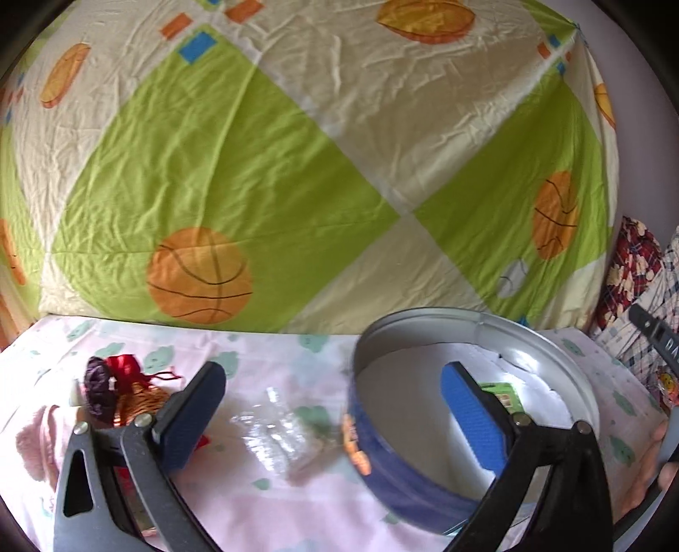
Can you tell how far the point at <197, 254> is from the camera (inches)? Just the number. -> 10.7
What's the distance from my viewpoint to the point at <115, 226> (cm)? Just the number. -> 23.9
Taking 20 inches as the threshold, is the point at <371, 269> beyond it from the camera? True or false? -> False.
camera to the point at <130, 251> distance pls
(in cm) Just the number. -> 25.7
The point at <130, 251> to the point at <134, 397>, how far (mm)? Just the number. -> 197
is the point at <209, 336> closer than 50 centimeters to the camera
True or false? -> True.
